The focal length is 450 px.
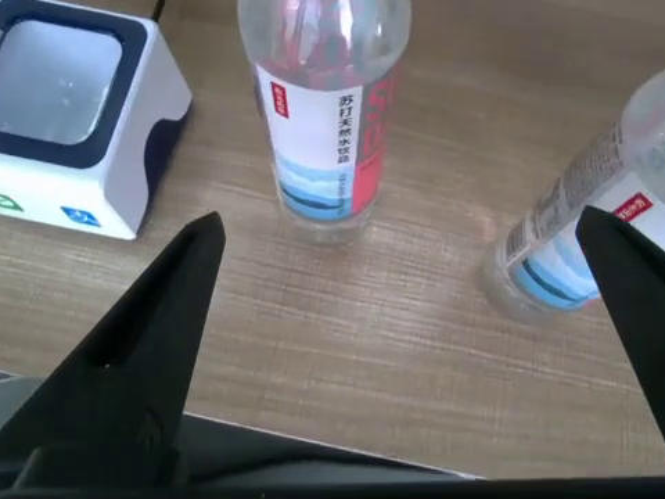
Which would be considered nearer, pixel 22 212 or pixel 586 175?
pixel 586 175

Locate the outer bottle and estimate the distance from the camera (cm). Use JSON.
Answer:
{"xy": [642, 208], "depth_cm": 13.7}

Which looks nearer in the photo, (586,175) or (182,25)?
(586,175)

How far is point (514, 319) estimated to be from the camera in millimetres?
265

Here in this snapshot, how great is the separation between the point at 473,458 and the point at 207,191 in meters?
0.220

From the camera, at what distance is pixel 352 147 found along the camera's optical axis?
191 millimetres

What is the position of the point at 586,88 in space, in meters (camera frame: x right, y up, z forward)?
(0.190, 0.120, 0.322)

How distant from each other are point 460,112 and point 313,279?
157 mm

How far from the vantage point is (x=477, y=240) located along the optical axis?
0.944 feet

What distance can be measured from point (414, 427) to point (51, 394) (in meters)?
0.205

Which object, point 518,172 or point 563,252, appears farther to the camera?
point 518,172

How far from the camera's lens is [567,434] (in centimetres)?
24.6

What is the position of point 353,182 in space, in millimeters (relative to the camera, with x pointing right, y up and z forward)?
(11, 33, 218)

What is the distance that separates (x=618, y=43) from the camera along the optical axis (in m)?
0.332

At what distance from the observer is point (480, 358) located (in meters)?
0.259

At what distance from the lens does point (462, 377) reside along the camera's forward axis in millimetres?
254

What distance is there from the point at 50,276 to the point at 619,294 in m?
0.273

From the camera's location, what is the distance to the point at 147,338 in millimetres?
85
